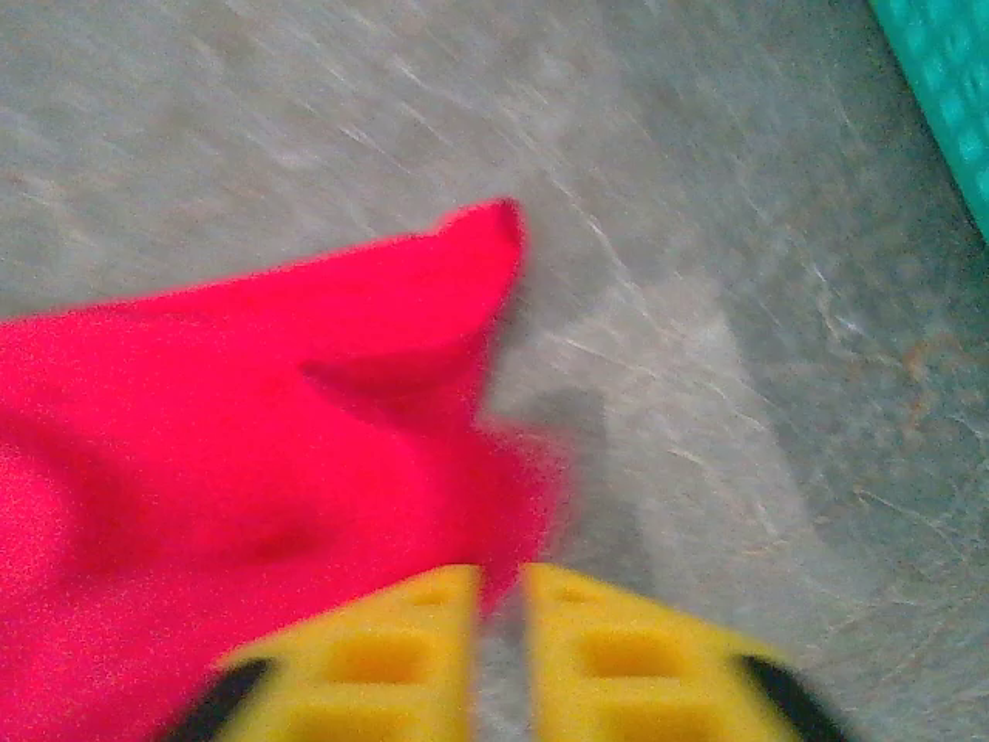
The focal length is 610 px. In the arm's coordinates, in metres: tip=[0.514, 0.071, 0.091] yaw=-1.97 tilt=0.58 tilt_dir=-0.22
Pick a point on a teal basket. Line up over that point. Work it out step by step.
Teal basket: at (938, 37)
Spot straight below the gripper: (533, 528)
Gap right in the picture: about 0.100 m
Gap up in the picture: about 0.119 m
Picture right, in the arm's axes = (cos(yaw), sin(yaw)) = (cos(-1.97), sin(-1.97)) = (-0.389, -0.921)
Picture up, in the arm's axes = (-sin(yaw), cos(yaw)) = (0.921, -0.389)
Move = gap right * picture right + gap up * picture up = 0.100 * (-0.389, -0.921) + 0.119 * (0.921, -0.389) = (0.071, -0.138) m
Goal = tip + move = (0.514, 0.071) + (0.071, -0.138) = (0.585, -0.067) m
Length of the move = sqrt(0.071^2 + (-0.138)^2) = 0.155 m
Lined up before the move (within 0.02 m)? 0.155 >= 0.02, so no
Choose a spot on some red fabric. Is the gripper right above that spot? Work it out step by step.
Red fabric: at (249, 452)
Spot straight below the gripper: (533, 528)
Gap right in the picture: about -0.076 m
Gap up in the picture: about 0.021 m
Picture right, in the arm's axes = (cos(yaw), sin(yaw)) = (cos(-1.97), sin(-1.97)) = (-0.389, -0.921)
Picture up, in the arm's axes = (-sin(yaw), cos(yaw)) = (0.921, -0.389)
Move = gap right * picture right + gap up * picture up = -0.076 * (-0.389, -0.921) + 0.021 * (0.921, -0.389) = (0.049, 0.062) m
Goal = tip + move = (0.514, 0.071) + (0.049, 0.062) = (0.563, 0.133) m
Length of the move = sqrt(0.049^2 + 0.062^2) = 0.079 m
Lined up (within 0.02 m)? 0.079 >= 0.02, so no
